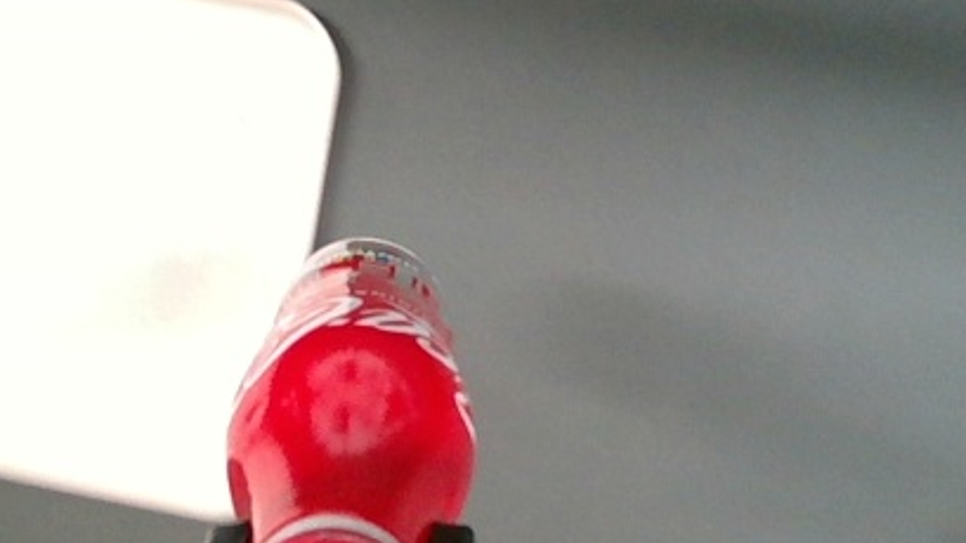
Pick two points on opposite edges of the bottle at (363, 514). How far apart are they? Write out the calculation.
Real size ≈ 3.9 cm
Opposite edges: (236, 509), (457, 518)
Size in pixels = √((457 - 236)² + (518 - 509)²) = 221 px
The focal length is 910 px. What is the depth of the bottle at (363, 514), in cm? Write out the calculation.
Distance from the camera = focal length × real size / size in pixels = 910 × 3.9 / 221 = 16.1 cm
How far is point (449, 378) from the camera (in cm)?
18.3
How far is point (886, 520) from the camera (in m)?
0.462
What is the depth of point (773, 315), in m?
0.445
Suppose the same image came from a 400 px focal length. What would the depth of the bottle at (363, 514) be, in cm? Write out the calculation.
Distance from the camera = focal length × real size / size in pixels = 400 × 3.9 / 221 = 7.1 cm
